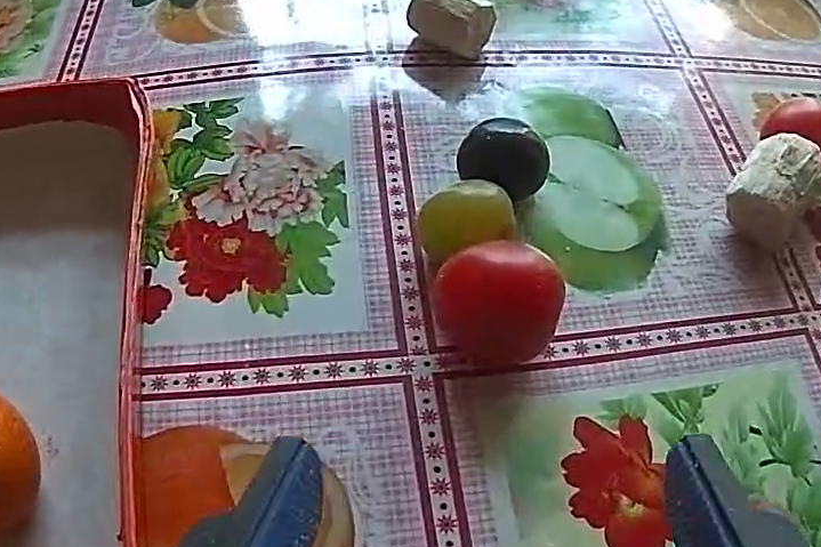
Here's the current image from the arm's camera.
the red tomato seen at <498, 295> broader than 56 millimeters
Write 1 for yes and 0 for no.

0

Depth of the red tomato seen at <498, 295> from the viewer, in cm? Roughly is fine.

17 centimeters

